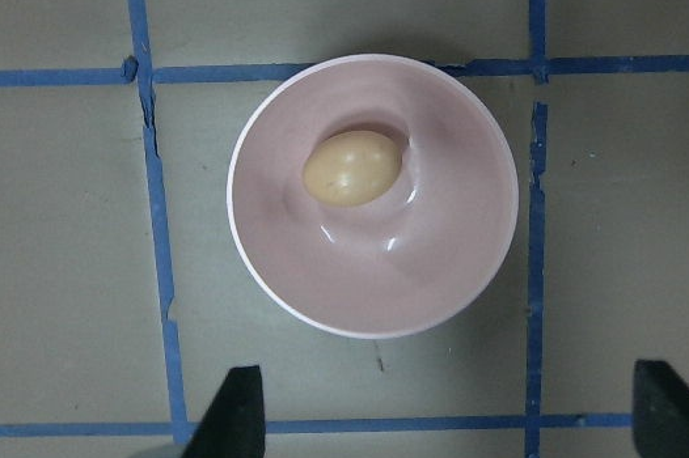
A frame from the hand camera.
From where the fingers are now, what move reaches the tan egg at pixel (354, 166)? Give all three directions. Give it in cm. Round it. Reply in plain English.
4 cm left, 3 cm up and 19 cm forward from the fingertips.

